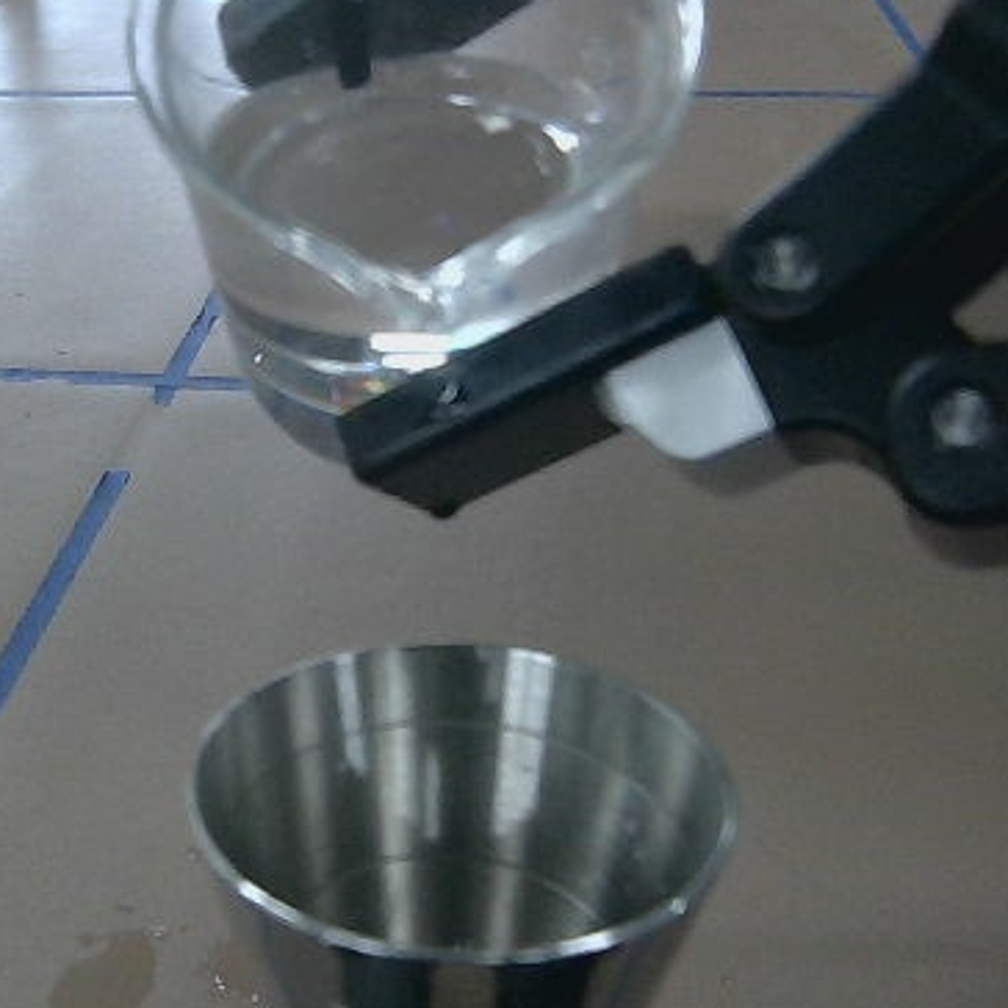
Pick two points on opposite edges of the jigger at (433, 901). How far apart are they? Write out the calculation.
Physical size ≈ 5.2 cm
Endpoints: (228, 901), (704, 901)
Apparent size = 704 − 228 = 476 px
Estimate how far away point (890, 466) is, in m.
0.109
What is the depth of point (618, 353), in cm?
12.0
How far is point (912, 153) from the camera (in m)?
0.108
